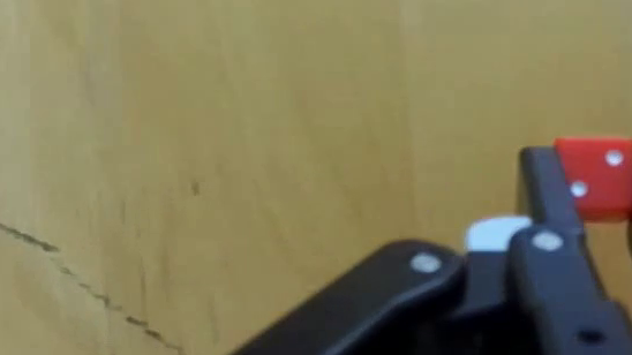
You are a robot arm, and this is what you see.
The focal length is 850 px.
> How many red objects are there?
Just one.
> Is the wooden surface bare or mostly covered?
The wooden surface is mostly bare.
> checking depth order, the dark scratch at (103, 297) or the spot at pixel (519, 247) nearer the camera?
Between the spot at pixel (519, 247) and the dark scratch at (103, 297), the nearer to the camera turns out to be the spot at pixel (519, 247).
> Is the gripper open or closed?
It's hard to tell, because only part of the gripper is in view.
